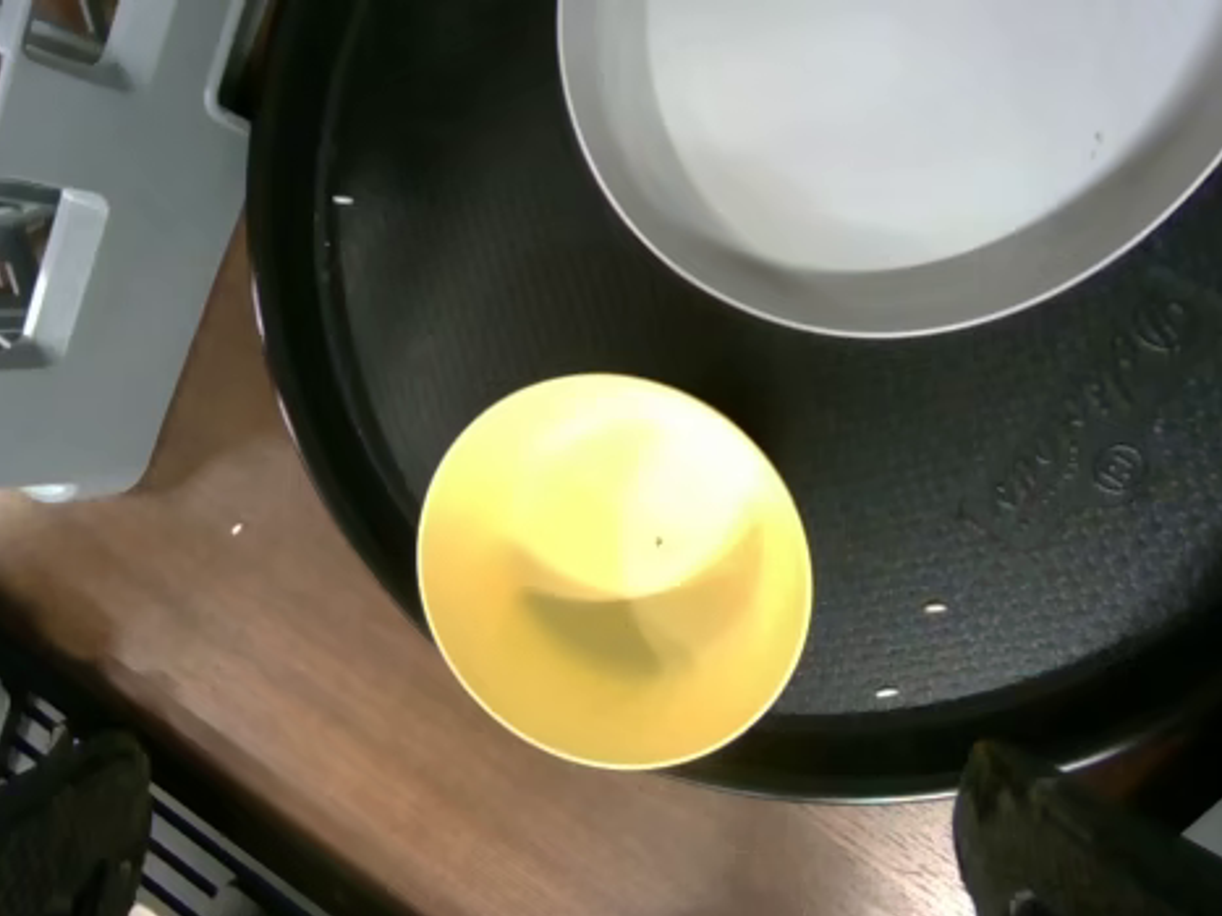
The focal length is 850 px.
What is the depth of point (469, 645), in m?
0.276
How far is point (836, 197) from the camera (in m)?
0.257
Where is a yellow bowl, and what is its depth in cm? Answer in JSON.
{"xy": [611, 545], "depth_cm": 29.5}
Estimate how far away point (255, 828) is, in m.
0.371
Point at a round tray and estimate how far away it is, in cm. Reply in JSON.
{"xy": [1068, 475], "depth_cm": 25.1}
